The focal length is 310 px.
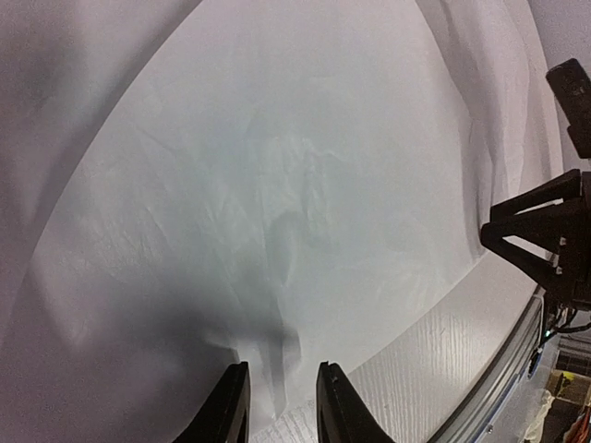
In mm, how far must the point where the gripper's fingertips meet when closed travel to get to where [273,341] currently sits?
20

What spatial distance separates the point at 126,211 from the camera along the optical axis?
84 millimetres

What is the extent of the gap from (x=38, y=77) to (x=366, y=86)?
12.8 centimetres

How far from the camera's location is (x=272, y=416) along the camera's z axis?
0.114 meters

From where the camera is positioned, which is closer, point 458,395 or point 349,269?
point 349,269

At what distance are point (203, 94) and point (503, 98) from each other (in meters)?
0.274

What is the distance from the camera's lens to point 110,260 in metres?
0.082

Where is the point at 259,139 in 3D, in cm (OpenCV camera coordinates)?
(-0.9, -2.6, 10.6)

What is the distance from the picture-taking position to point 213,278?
9.9 cm

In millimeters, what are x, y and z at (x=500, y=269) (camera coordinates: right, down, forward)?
(186, 47, 230)

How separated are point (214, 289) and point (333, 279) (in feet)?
0.165

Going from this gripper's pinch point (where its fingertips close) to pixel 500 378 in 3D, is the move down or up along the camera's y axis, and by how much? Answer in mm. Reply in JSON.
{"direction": "down", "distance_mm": 117}

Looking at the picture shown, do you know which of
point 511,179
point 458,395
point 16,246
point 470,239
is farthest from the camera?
point 511,179

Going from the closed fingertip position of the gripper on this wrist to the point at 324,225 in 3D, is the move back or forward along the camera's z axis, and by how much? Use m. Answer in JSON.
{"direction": "forward", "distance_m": 0.028}

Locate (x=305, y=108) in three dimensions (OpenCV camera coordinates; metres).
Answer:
(0.007, -0.041, 0.115)

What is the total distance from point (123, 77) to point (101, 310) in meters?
0.071

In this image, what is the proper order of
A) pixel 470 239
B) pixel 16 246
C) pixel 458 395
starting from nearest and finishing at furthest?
pixel 16 246 → pixel 470 239 → pixel 458 395

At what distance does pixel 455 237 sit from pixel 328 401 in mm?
144

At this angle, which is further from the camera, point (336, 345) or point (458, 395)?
point (458, 395)

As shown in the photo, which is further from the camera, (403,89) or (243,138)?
(403,89)

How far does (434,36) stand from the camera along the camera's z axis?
0.539 ft

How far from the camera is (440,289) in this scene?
0.173 m

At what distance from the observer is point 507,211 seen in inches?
7.74

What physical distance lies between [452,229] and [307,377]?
123mm

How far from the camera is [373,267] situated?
0.138 metres

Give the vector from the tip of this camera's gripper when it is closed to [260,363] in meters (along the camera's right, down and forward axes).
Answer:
(-0.010, 0.004, 0.016)

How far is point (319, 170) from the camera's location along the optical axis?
4.70 inches
